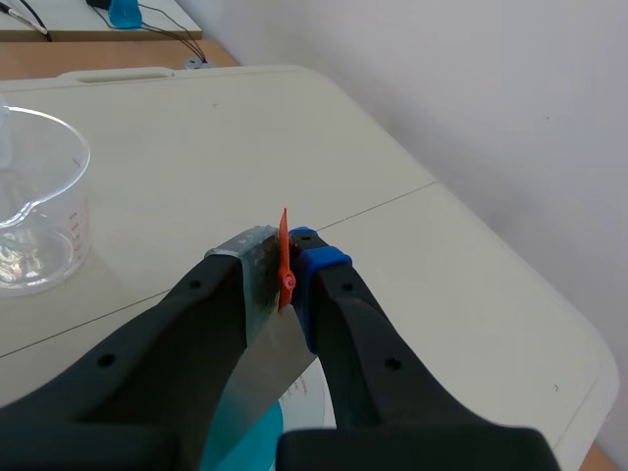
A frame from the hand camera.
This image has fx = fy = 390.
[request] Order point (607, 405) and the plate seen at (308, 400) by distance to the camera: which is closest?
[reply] the plate seen at (308, 400)
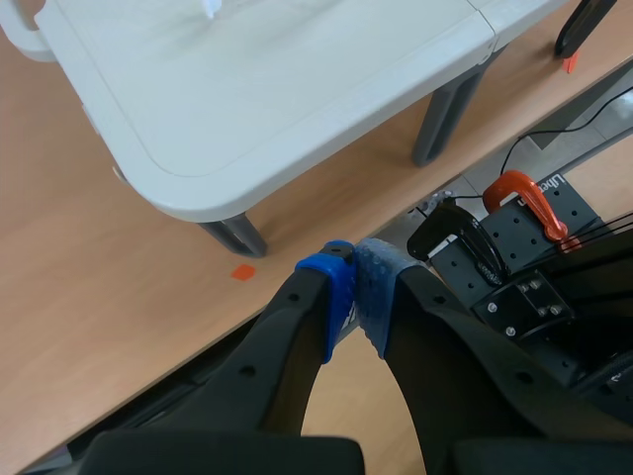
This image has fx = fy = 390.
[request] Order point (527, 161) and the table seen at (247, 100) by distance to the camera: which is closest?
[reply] the table seen at (247, 100)
